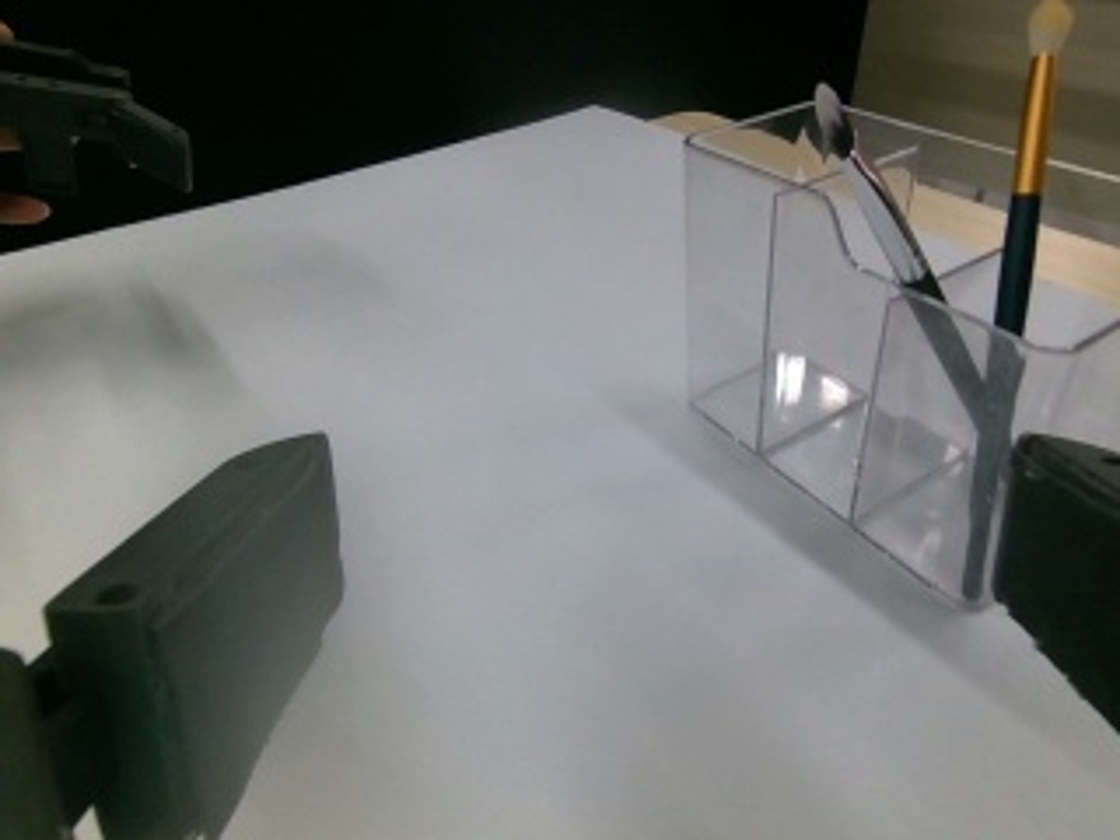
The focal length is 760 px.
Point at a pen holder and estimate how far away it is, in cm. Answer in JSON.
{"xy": [855, 376], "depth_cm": 20.3}
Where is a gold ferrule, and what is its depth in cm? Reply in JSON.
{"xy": [1041, 64], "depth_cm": 19.2}
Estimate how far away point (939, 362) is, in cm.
17.7
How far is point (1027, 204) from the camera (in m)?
0.193
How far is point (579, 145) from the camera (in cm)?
53.6
